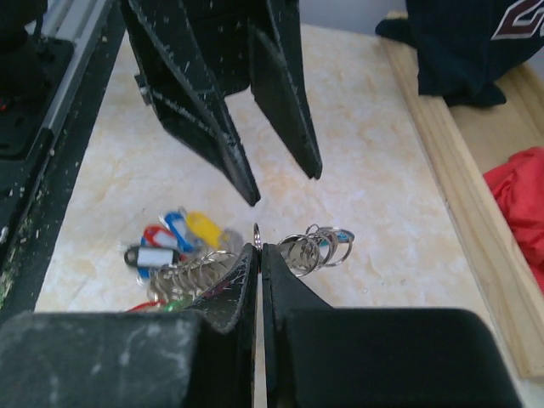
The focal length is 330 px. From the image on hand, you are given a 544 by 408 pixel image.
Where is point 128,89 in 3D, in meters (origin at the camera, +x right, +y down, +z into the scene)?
(-0.181, -0.148, 0.418)

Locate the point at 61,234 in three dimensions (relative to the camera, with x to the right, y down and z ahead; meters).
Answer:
(-0.192, 0.025, 0.301)

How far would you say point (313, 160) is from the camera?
163 millimetres

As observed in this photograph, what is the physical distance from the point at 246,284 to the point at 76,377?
68 mm

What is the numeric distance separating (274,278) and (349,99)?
451 millimetres

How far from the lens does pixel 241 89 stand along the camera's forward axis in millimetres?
203

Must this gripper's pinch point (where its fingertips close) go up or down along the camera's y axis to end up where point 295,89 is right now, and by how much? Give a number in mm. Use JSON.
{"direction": "up", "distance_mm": 74}

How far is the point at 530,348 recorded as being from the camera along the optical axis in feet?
0.985

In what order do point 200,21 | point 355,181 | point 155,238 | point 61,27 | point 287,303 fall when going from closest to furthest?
point 287,303 < point 200,21 < point 155,238 < point 355,181 < point 61,27

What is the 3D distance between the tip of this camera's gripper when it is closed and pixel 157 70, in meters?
0.104

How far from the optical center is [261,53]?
166 mm

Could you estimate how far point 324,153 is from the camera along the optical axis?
425 millimetres

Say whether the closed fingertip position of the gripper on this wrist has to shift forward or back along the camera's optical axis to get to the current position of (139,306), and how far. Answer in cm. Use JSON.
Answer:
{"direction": "forward", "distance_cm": 13.4}

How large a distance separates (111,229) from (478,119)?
54.9 cm

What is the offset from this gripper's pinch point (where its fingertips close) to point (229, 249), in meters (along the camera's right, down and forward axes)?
(-0.038, 0.021, 0.176)

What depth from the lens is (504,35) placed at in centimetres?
45.9

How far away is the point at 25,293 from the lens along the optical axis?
28.2 cm

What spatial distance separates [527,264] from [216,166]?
36.5cm

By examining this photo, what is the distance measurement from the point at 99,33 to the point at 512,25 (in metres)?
0.574

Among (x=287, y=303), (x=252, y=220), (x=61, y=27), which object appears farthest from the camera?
(x=61, y=27)

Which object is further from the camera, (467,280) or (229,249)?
(467,280)

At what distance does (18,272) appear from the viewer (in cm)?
29.0

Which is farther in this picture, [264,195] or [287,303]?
[264,195]

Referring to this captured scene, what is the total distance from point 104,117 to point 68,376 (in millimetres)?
415

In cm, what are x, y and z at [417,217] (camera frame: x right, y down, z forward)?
(17.5, 1.2, 39.7)

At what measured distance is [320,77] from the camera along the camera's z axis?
1.681 feet

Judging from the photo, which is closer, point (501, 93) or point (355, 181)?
point (355, 181)
